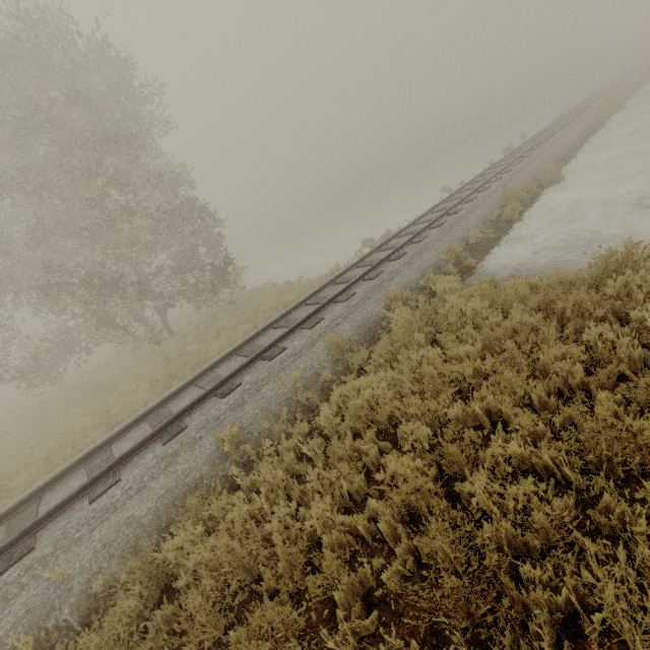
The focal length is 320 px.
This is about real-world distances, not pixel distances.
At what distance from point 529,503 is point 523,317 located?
298 centimetres

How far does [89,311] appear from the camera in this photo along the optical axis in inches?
508

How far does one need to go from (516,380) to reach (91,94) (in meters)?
18.7

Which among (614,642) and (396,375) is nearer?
(614,642)

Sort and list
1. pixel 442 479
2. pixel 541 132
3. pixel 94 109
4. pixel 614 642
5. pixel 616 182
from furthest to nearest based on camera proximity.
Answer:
pixel 541 132
pixel 94 109
pixel 616 182
pixel 442 479
pixel 614 642

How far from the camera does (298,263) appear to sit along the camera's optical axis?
2619 centimetres

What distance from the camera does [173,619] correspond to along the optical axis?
3807mm

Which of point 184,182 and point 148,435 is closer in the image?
point 148,435

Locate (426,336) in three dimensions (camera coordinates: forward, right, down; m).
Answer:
(6.97, 2.17, 0.25)

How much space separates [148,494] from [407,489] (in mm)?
4441

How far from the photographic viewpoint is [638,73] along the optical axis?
105 ft

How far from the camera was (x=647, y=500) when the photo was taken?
291 cm

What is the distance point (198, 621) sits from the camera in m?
3.39

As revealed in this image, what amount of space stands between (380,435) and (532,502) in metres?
2.36

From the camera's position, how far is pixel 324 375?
262 inches

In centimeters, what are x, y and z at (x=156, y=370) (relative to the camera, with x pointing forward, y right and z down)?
(1280, -662, 178)

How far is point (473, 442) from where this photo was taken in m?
4.22

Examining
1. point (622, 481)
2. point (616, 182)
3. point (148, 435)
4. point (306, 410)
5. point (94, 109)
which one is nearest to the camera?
point (622, 481)

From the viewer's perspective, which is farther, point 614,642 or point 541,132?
point 541,132

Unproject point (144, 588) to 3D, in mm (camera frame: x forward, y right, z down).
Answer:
(4145, -2299, 3361)

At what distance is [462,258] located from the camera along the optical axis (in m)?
9.60

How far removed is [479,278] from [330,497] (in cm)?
620
